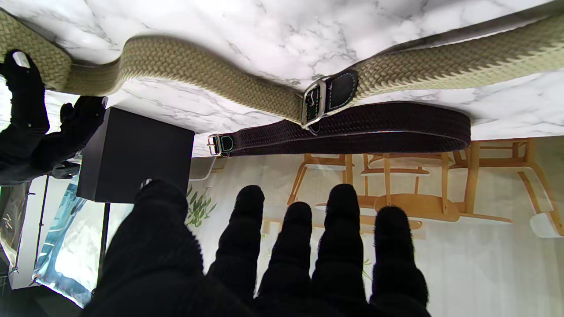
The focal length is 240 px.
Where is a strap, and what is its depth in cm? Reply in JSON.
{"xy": [402, 127], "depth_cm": 26.0}
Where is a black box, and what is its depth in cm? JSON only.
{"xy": [138, 150], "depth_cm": 39.9}
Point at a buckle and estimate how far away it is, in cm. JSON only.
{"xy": [316, 91], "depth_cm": 23.7}
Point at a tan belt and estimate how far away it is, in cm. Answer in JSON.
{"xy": [494, 58], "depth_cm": 14.4}
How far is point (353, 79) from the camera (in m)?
0.20
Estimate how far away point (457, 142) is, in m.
0.30
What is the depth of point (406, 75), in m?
0.17
